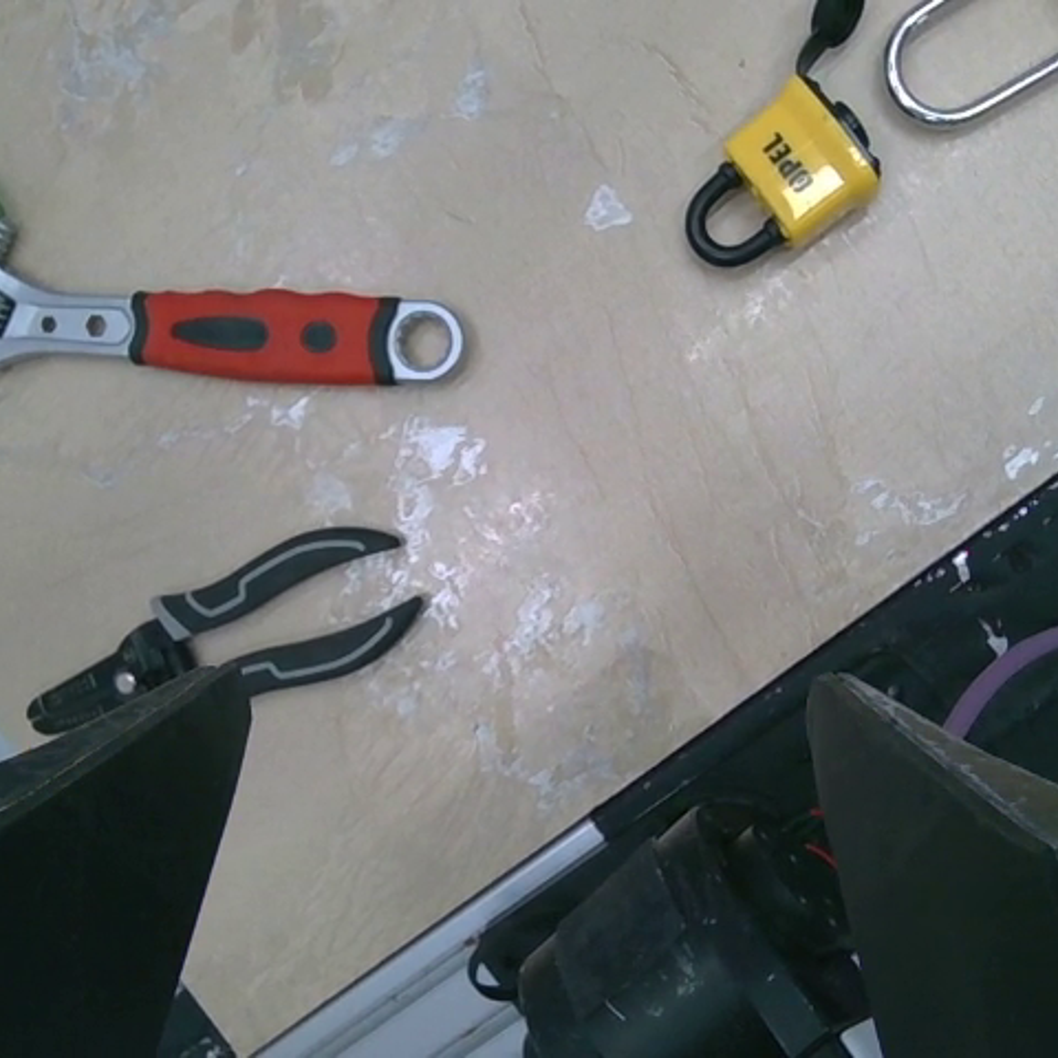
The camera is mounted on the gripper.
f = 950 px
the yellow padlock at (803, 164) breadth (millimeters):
46
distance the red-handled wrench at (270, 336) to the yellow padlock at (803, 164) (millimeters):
205
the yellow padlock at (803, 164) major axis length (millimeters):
68
